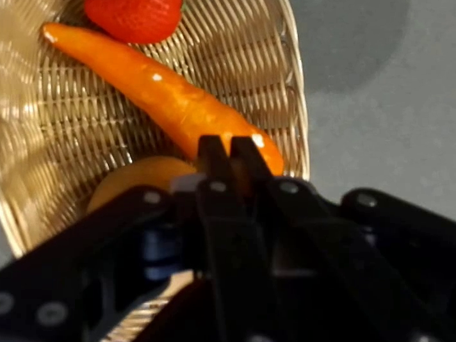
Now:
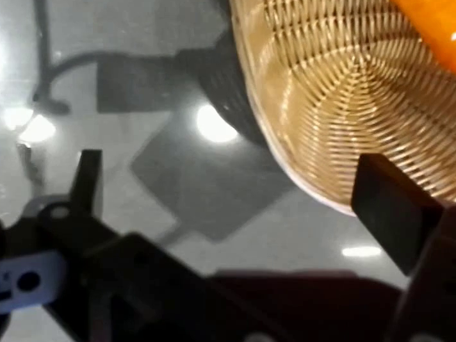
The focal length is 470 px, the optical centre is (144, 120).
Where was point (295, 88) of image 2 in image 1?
hidden
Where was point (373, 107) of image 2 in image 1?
hidden
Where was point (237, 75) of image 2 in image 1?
hidden
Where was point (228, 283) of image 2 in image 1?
on the gripper
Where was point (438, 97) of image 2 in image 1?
hidden
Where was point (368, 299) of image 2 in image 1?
on the gripper
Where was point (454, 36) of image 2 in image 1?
hidden
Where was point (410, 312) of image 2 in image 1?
on the gripper
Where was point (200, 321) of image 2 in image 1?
on the gripper
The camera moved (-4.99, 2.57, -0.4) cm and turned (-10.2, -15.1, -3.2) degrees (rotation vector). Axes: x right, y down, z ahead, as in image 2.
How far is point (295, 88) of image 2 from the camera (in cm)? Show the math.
In image 1: hidden, so can't triangulate
Depth ≈ 26.4 cm
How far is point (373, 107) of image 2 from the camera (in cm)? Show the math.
In image 1: hidden, so can't triangulate
Depth ≈ 27.4 cm
